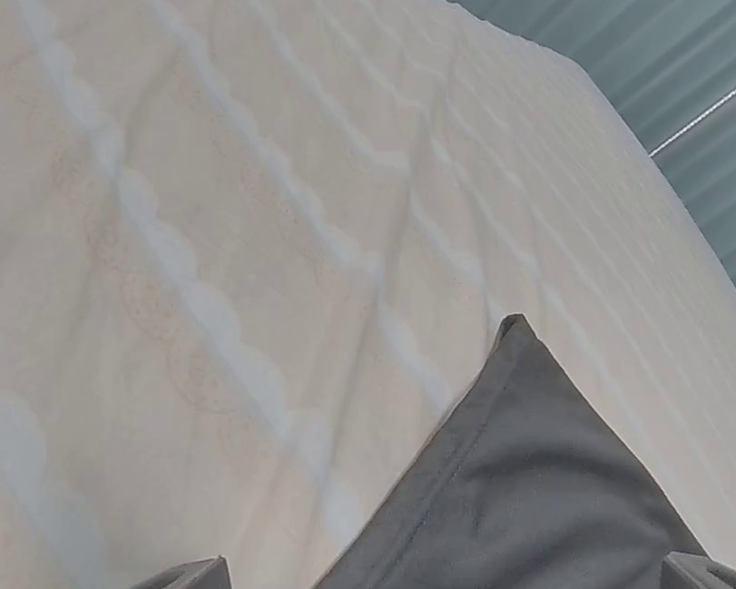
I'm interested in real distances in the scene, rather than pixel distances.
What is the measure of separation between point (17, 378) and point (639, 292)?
0.508 meters

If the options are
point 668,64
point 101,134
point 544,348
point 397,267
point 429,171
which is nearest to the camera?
point 101,134

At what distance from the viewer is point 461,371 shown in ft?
0.748

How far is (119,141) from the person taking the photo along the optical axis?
0.598ft

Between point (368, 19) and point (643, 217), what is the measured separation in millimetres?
491

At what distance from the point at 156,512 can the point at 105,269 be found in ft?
0.265

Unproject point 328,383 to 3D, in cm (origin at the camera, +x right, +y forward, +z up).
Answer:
(-1.5, 18.0, -3.4)

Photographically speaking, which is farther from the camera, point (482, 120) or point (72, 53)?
point (482, 120)

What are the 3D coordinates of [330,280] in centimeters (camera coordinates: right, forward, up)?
(-1.6, 21.0, 0.6)

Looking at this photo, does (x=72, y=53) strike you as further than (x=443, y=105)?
No

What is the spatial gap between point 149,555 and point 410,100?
0.339 m

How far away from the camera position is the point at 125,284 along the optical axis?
155 millimetres

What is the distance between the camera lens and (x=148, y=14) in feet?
0.764

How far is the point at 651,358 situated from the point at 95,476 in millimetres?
428

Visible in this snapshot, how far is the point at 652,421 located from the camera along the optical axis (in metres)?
0.326

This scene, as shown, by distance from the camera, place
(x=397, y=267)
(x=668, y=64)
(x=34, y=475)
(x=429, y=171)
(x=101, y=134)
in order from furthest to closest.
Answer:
(x=668, y=64)
(x=429, y=171)
(x=397, y=267)
(x=101, y=134)
(x=34, y=475)

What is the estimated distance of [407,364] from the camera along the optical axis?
0.211m

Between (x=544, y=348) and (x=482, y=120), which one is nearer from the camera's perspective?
(x=544, y=348)

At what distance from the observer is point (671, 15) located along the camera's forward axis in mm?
1133

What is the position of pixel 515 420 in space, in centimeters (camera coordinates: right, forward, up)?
(7.2, 22.1, -6.3)

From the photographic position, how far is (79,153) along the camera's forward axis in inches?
6.64

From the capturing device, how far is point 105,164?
17.3 cm

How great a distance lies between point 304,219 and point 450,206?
118mm
